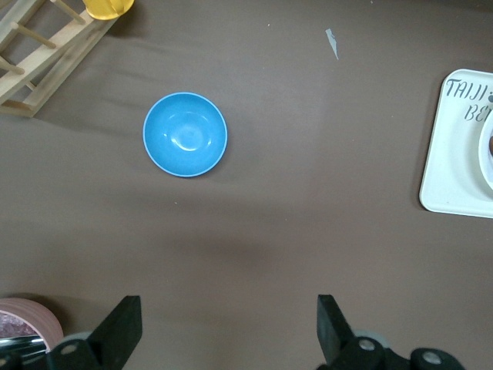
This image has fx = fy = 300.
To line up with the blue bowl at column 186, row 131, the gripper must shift left.
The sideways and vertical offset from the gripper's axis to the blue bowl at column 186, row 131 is 0.10 m to the left and 0.13 m up.
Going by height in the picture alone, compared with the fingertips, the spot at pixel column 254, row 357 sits lower.
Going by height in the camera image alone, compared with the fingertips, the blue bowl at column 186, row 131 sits higher.
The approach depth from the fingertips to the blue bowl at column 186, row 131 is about 0.36 m.
